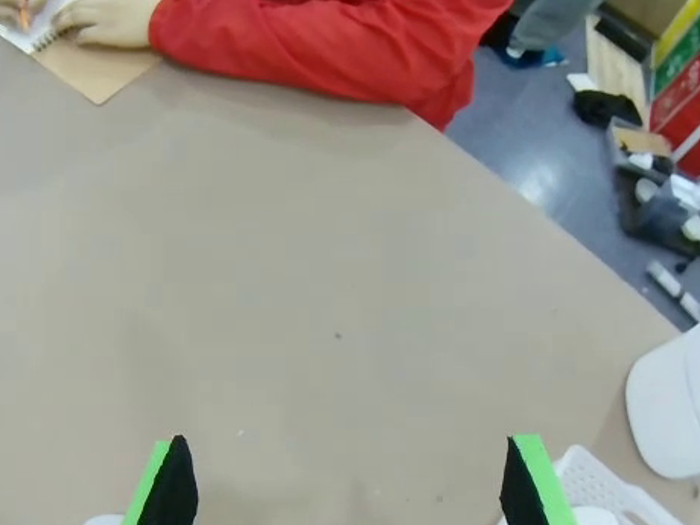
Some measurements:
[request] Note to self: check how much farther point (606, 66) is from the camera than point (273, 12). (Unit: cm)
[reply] approximately 165.2 centimeters
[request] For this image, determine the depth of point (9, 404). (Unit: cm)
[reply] approximately 37.7 centimeters
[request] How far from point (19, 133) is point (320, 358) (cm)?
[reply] approximately 38.5 centimeters
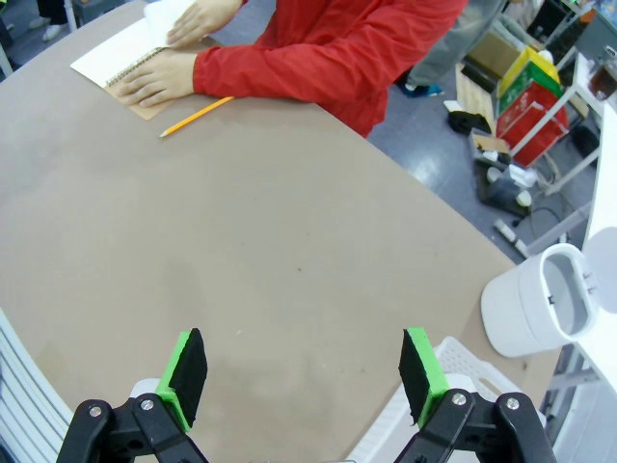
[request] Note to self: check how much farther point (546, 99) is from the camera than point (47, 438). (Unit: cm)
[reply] approximately 137.6 centimeters
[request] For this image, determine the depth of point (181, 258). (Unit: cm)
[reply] approximately 43.2 centimeters
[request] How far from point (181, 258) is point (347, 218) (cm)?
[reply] approximately 23.7 centimeters
